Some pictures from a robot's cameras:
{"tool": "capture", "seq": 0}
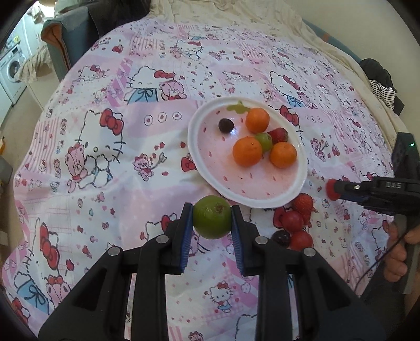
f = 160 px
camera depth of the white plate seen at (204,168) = 7.9 inches.
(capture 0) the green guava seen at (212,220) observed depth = 4.1 inches.
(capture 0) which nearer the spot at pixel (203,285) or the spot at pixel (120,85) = The spot at pixel (203,285).
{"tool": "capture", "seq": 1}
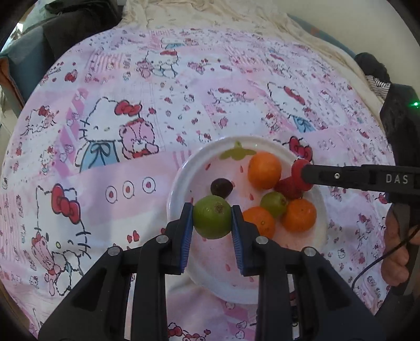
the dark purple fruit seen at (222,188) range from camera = 6.8 inches.
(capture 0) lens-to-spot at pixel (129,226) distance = 6.2 inches.
